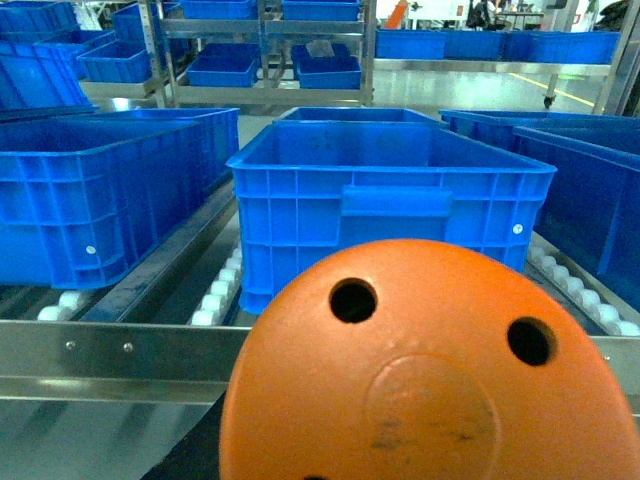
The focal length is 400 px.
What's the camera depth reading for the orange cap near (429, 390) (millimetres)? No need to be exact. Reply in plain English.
I'd say 68 mm.
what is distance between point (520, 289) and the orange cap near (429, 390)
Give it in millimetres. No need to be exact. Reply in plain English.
I get 28 mm.
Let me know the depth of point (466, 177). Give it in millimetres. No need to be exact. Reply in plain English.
Estimated at 374 mm.
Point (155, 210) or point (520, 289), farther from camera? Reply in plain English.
That's point (155, 210).
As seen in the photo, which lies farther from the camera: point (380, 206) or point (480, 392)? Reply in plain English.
That's point (380, 206).
